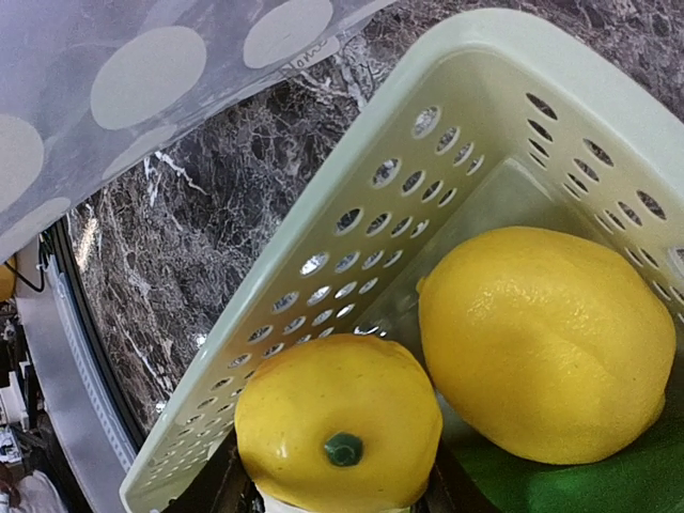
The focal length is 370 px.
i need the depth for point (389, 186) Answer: 3.4 inches
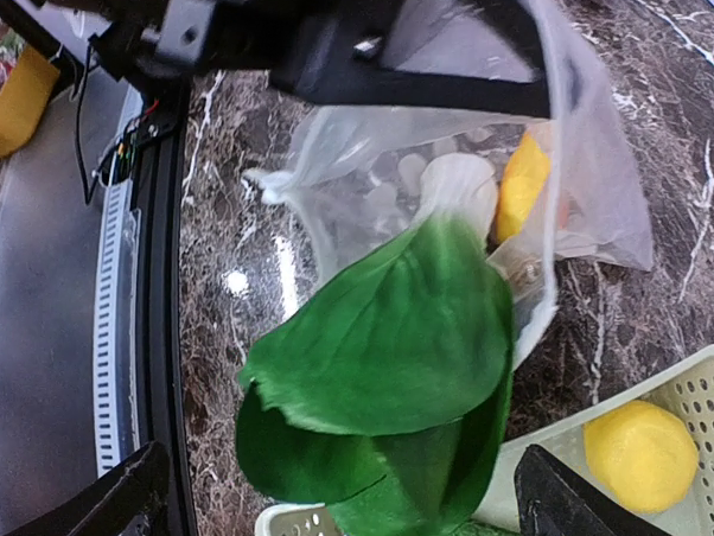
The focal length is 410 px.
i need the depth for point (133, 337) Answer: 14.3 inches
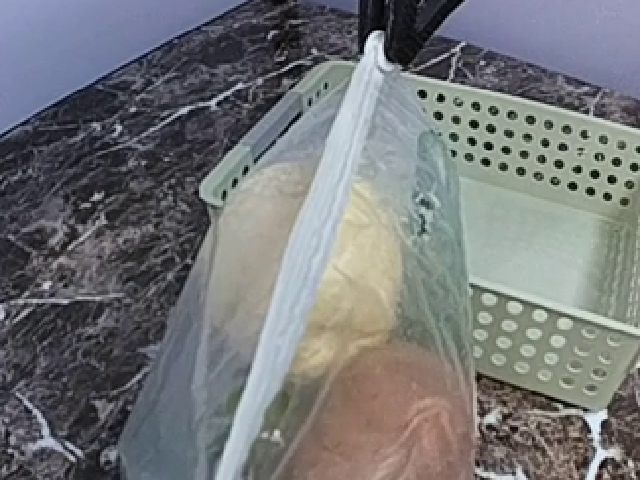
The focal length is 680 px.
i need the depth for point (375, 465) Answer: 6.7 inches
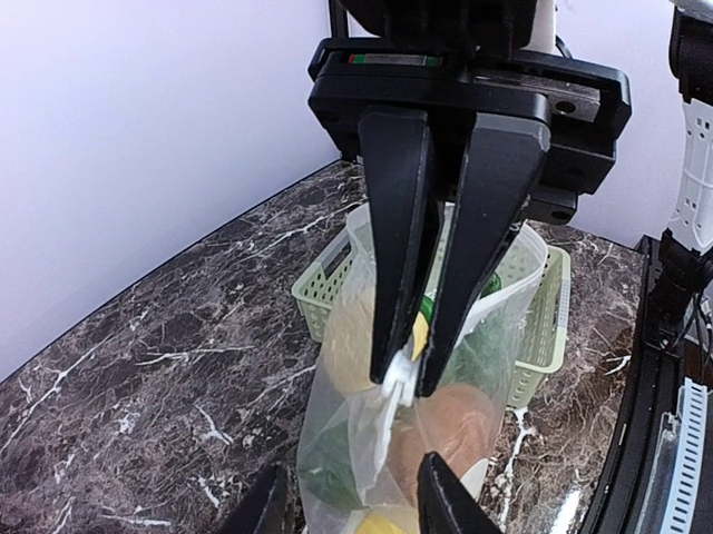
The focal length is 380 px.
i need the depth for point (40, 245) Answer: 17.9 inches
